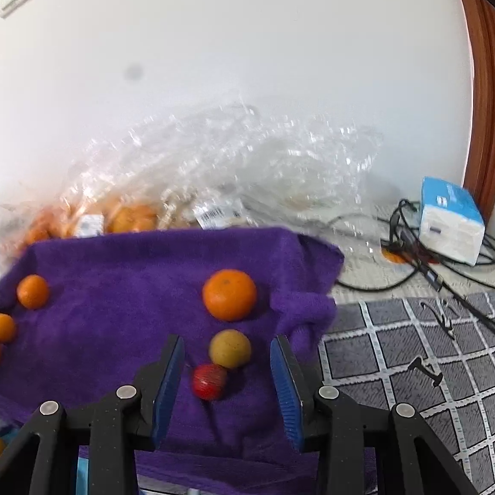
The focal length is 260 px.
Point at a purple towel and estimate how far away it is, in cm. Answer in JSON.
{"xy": [119, 283], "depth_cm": 25.5}
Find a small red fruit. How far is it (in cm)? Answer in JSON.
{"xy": [208, 381], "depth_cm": 14.9}
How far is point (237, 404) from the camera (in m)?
0.152
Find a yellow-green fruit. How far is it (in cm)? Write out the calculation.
Position in the image: (230, 349)
Endpoints: (210, 341), (250, 357)
Span in pixels = sqrt((250 - 210)^2 + (357 - 341)^2) = 43 px
Real span ≈ 2.8 cm
Distance from the camera = focal length * real span / span in pixels = 260 * 2.8 / 43 = 16.9 cm
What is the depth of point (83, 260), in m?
0.277
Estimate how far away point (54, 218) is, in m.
0.352
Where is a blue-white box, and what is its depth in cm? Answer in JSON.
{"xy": [451, 219], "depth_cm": 21.6}
